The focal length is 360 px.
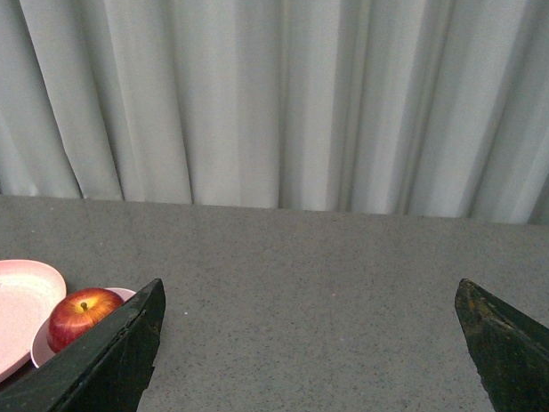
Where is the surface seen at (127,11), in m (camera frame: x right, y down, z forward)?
(-0.221, -0.293, 0.530)

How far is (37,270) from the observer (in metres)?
0.506

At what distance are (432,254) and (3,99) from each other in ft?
2.568

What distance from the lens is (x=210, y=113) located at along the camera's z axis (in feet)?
2.064

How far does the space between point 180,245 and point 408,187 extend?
460 millimetres

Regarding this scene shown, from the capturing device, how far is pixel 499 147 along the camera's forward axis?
2.148 ft

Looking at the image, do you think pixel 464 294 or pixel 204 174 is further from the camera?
pixel 204 174

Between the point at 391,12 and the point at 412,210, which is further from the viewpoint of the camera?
the point at 412,210

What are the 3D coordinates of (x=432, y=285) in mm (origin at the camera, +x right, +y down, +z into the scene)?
(232, 116, 515)

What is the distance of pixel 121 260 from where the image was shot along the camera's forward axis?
564 millimetres

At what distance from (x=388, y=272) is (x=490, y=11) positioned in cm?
42.4

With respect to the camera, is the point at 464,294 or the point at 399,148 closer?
the point at 464,294

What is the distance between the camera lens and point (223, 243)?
60.1cm

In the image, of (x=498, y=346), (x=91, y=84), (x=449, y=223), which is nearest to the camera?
(x=498, y=346)

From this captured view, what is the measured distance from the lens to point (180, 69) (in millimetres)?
601

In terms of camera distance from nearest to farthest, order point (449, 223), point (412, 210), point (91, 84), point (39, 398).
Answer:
point (39, 398) < point (91, 84) < point (449, 223) < point (412, 210)

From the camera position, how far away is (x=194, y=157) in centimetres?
68.1

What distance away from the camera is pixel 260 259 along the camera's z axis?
56.5 centimetres

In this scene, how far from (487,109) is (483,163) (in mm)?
111

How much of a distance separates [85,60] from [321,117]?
1.343ft

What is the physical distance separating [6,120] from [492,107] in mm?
852

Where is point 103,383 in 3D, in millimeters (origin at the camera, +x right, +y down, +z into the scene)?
(-34, 36, 70)

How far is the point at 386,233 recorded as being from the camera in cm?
63.1
